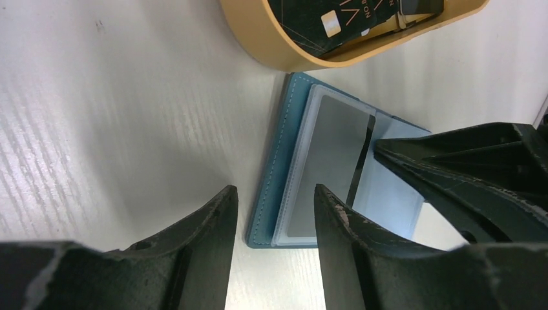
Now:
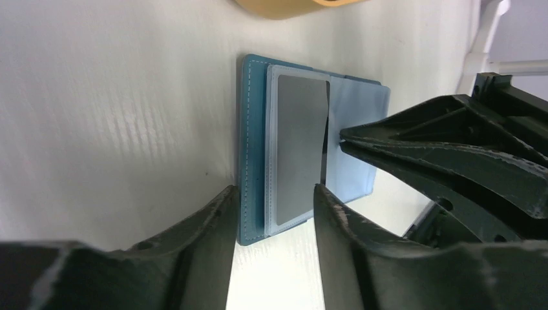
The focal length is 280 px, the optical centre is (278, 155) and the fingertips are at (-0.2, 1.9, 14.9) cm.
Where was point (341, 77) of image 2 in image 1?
[388, 116]
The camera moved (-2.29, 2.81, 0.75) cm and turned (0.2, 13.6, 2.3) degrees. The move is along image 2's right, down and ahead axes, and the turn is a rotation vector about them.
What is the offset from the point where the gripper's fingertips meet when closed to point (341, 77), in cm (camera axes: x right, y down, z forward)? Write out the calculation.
In image 1: (388, 116)
Lens distortion: small
Without the rotation = (388, 116) rotated by (-0.2, -13.6, -2.3) degrees = (315, 116)
Disparity in y = 116 - 77 = 39 px
Pixels from centre = 116 - 155 = -39 px
Depth = (focal length * move down - pixels from centre * move ahead) / disparity = (280 * 2.81 - (-39) * 0.75) / 39 = (786.8 - (-29.25)) / 39 = 816.05 / 39 = 20.9 cm
Right of the camera = (x - centre x) * depth / focal length = (341 - 278) * 20.9 / 280 = 4.7 cm
Down from the camera = (y - centre y) * depth / focal length = (77 - 155) * 20.9 / 280 = -5.8 cm
Offset = (right, down, depth) - fingertips = (4.7, -5.8, 20.9) - (-0.2, 1.9, 14.9) = (4.9, -7.7, 6.0) cm
Between the fingers? no
